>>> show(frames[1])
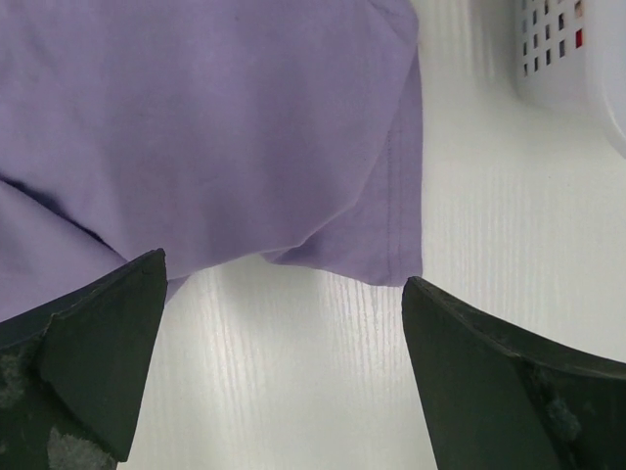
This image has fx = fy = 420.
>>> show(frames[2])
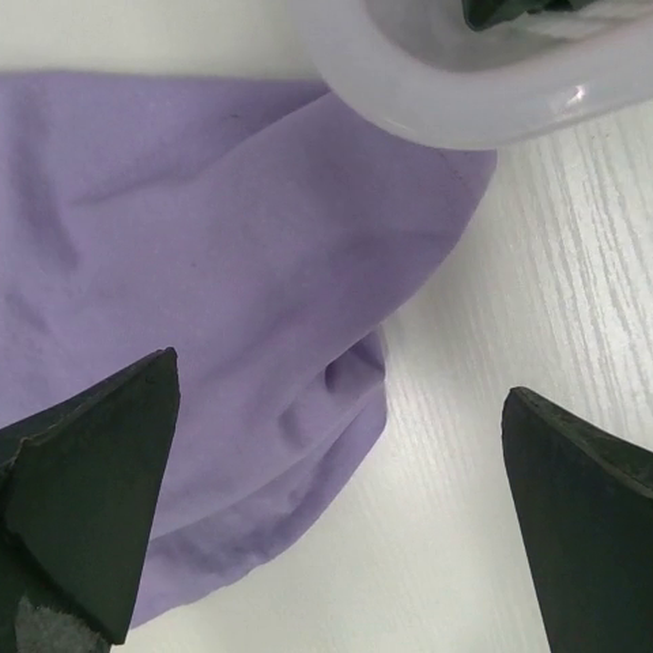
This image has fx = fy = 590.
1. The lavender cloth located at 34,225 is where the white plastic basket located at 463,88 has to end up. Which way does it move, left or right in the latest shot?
Left
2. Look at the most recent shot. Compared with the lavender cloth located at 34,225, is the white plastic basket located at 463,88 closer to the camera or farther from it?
Closer
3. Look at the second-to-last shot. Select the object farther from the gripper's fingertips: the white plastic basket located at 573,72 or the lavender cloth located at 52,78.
The white plastic basket
